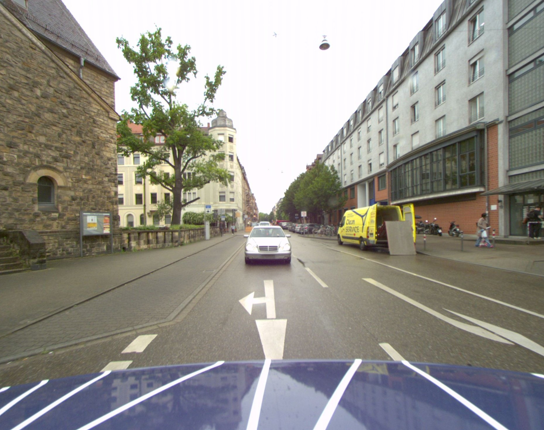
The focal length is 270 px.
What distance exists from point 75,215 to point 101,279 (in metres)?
5.33

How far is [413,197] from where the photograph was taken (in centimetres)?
2430

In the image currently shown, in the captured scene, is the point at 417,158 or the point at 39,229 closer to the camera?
the point at 39,229

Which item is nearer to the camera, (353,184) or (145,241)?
(145,241)

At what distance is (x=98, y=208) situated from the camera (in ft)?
40.5

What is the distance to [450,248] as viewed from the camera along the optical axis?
1410 centimetres

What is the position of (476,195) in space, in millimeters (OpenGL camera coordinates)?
(13897, 1302, -18404)

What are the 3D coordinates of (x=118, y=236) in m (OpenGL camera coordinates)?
(-7.60, -1.06, -13.08)

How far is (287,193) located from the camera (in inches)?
2668

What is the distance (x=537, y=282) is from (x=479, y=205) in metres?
12.9

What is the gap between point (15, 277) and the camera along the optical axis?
7.62 m

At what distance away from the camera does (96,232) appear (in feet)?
38.9

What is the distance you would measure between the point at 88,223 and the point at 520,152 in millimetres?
23047

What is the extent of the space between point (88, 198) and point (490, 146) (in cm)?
2299

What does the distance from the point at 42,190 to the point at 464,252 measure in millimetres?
19318

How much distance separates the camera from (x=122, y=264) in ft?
33.9

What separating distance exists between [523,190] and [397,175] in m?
14.3

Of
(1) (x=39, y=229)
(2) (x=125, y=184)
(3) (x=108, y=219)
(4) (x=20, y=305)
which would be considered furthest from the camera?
(2) (x=125, y=184)

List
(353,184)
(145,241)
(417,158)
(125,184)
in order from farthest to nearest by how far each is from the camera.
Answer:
(125,184)
(353,184)
(417,158)
(145,241)

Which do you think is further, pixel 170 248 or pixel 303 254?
pixel 170 248

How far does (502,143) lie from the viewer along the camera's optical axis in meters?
16.5

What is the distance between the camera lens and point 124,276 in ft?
26.5

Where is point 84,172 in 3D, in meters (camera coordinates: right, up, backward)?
(-8.33, 1.89, -11.86)
